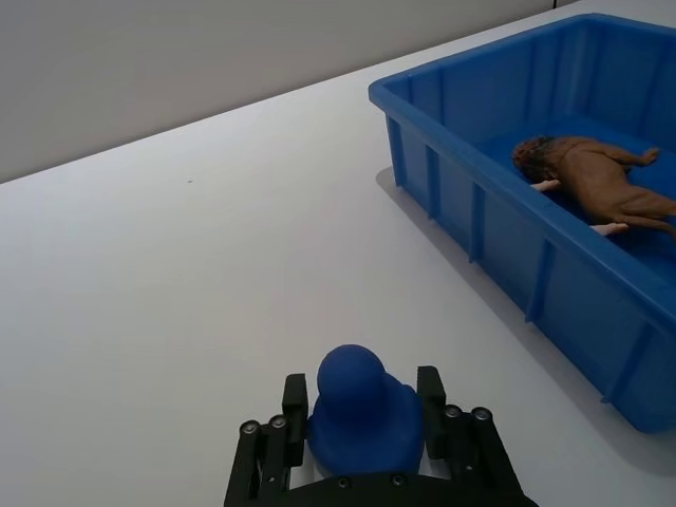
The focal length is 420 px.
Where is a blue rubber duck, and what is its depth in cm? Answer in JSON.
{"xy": [360, 423], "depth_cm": 14.8}
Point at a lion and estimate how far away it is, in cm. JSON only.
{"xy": [601, 185], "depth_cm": 21.2}
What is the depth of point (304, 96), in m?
0.45
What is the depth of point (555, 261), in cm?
15.6
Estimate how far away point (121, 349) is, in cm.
22.2
